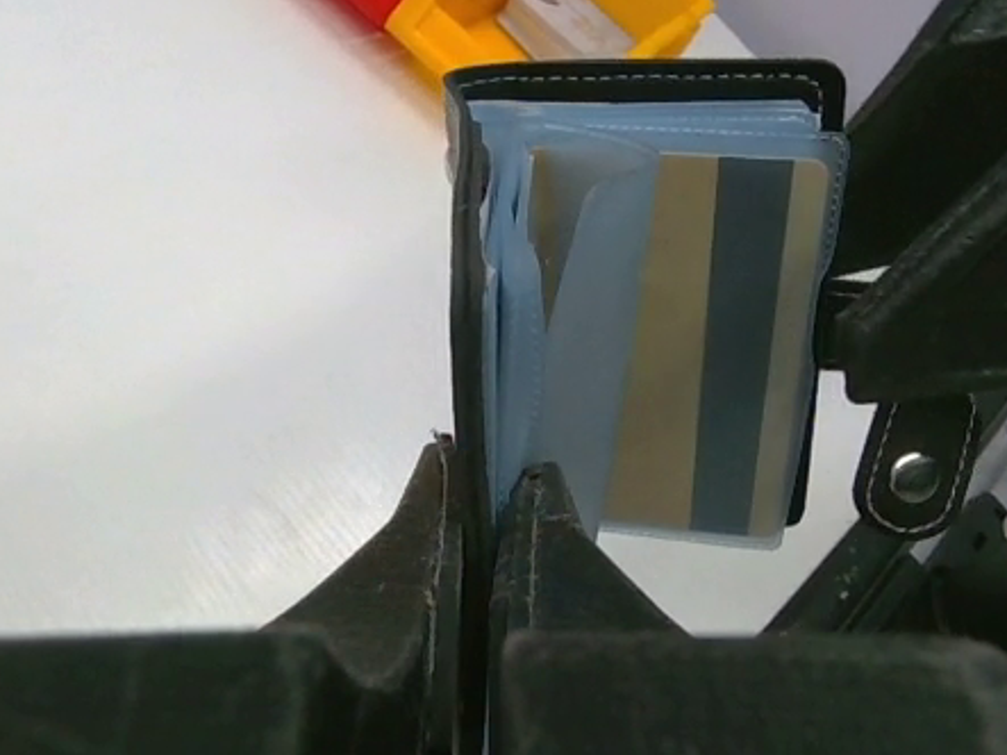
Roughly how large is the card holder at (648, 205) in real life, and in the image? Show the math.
Physical span ≈ 8.5 cm
Opposite edges: (645, 64), (645, 531)
Span in pixels = 531 − 64 = 467 px
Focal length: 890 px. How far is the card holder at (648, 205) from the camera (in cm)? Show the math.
Distance = focal length × physical span ÷ span in pixels = 890 × 8.5 ÷ 467 = 16.2 cm
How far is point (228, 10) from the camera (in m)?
0.49
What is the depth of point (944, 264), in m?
0.12
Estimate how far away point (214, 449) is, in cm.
35.8
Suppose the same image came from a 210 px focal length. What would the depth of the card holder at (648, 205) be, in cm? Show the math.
Distance = focal length × physical span ÷ span in pixels = 210 × 8.5 ÷ 467 = 3.8 cm
